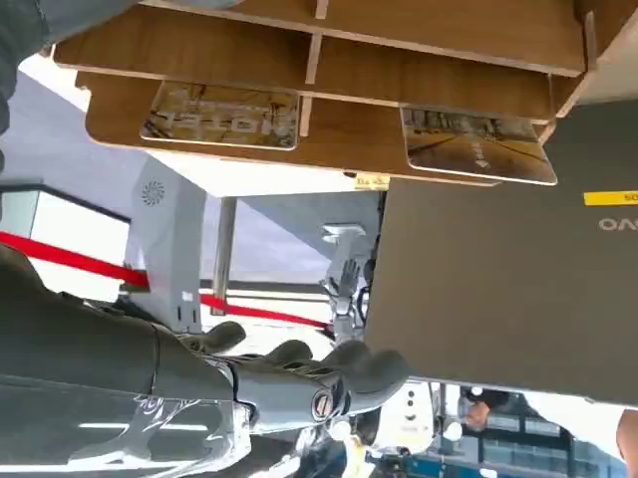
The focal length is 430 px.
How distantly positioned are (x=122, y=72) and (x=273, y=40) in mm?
63

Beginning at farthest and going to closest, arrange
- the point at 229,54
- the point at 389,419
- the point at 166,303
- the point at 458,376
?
the point at 389,419, the point at 166,303, the point at 458,376, the point at 229,54

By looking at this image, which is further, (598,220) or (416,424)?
(416,424)

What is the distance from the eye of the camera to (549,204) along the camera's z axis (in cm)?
32.5

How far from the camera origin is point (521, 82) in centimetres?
18.9

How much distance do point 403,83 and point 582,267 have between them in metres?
0.196

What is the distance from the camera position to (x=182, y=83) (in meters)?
0.171

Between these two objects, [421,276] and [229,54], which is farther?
[421,276]

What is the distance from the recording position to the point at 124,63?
166 millimetres

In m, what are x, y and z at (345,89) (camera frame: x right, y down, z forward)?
(0.010, -0.061, 0.176)

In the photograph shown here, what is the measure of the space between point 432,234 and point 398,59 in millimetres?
176

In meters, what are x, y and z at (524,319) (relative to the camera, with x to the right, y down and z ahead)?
(0.131, 0.051, 0.281)

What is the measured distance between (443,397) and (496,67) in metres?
2.285

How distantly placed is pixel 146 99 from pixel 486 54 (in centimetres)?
14.5

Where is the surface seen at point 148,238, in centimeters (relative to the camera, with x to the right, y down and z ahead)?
(-59.4, -0.2, 146.1)

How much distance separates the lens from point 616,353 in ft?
0.846

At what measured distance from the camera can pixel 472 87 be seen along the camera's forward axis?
185 millimetres

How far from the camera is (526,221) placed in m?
0.320

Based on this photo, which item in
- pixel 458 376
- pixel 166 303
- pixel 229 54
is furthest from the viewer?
pixel 166 303

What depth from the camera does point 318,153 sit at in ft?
0.672

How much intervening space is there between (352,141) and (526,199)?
18.5 centimetres

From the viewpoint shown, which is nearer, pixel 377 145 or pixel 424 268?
pixel 377 145

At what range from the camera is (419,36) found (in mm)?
158
